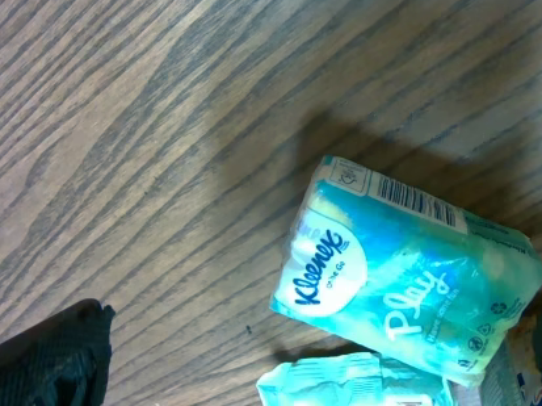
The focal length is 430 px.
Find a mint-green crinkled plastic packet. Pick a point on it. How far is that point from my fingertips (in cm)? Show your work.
Where the fingertips would meet: pixel (331, 324), depth ≈ 9.5 cm
Mint-green crinkled plastic packet: pixel (410, 276), depth ≈ 12.7 cm
Ahead = object depth − fingertip depth = 12.7 − 9.5 = 3.2 cm
Right of the fingertips ≈ 2.3 cm
Down from the fingertips ≈ -0.2 cm
Straight-line distance = √(ahead² + right² + down²) = √(3.2² + 2.3² + (-0.2)²) = 3.9 cm
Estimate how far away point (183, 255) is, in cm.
17.3
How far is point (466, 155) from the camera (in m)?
0.14
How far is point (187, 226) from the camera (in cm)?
16.7
